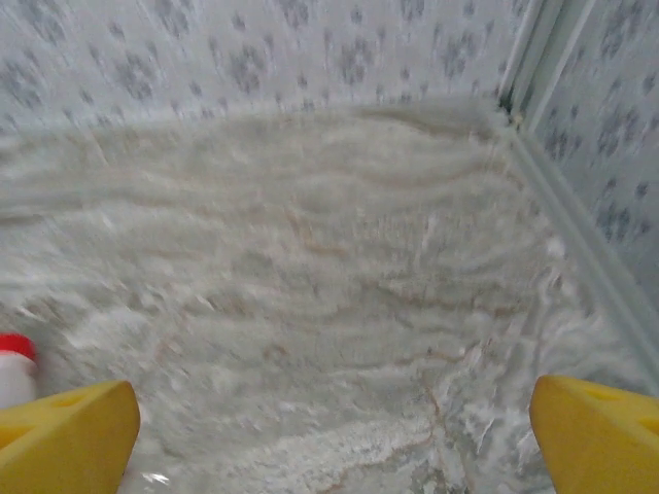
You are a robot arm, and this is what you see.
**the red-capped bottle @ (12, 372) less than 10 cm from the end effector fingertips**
No

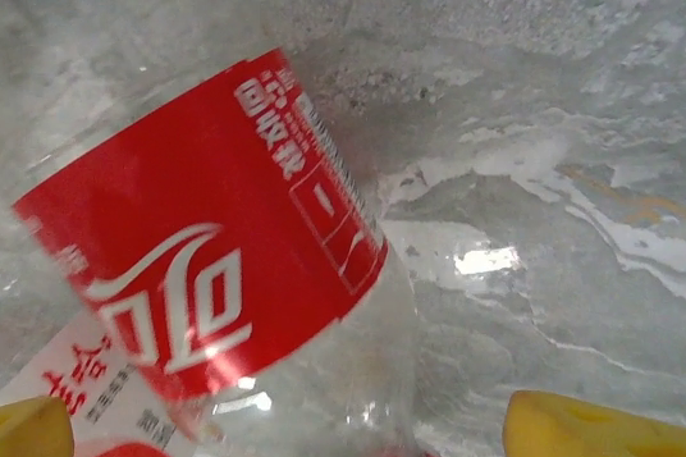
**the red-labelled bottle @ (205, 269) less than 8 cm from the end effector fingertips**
Yes

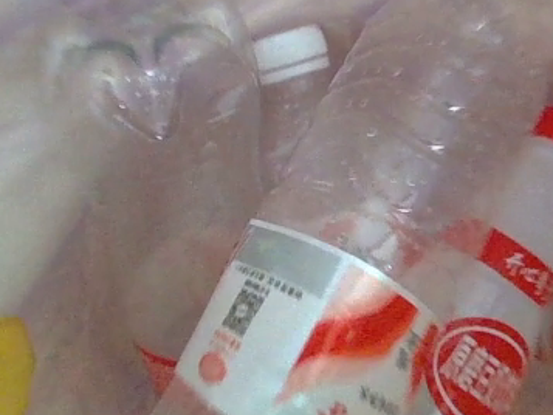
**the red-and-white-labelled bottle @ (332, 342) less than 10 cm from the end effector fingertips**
Yes

